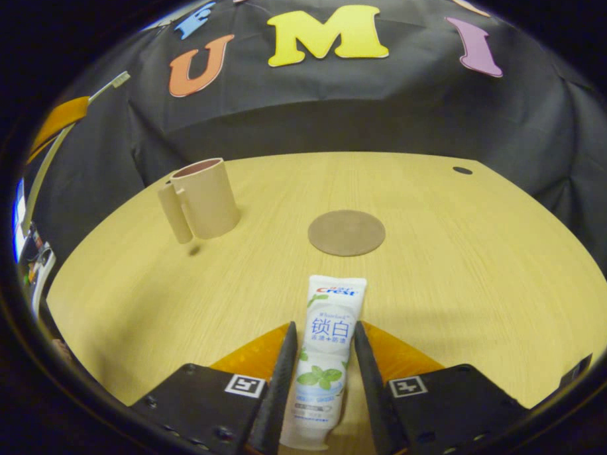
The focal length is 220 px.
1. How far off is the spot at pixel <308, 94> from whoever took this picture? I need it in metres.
0.469 metres
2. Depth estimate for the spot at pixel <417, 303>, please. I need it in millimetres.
153 millimetres
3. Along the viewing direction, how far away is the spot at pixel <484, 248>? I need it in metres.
0.191 metres
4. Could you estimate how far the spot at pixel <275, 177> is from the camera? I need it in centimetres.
44.4 centimetres
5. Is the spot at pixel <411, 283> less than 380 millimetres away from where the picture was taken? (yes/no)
yes
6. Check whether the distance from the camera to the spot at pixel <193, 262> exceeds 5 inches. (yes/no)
yes
